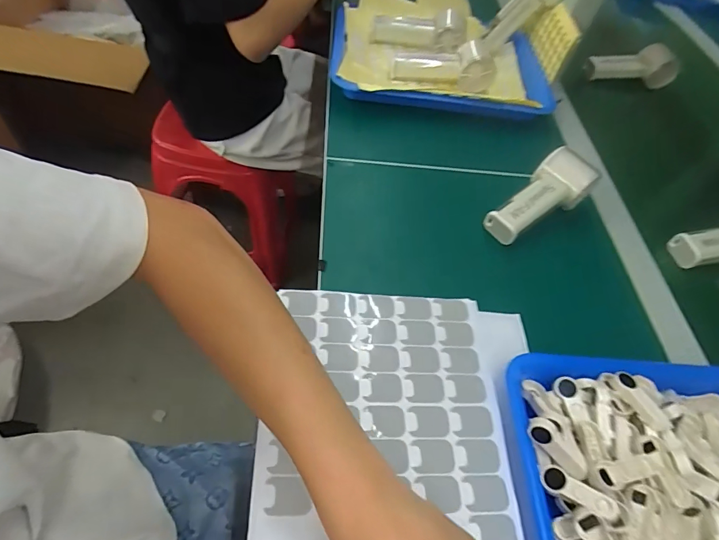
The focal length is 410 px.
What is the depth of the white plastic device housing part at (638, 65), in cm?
71.3
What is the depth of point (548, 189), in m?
0.453
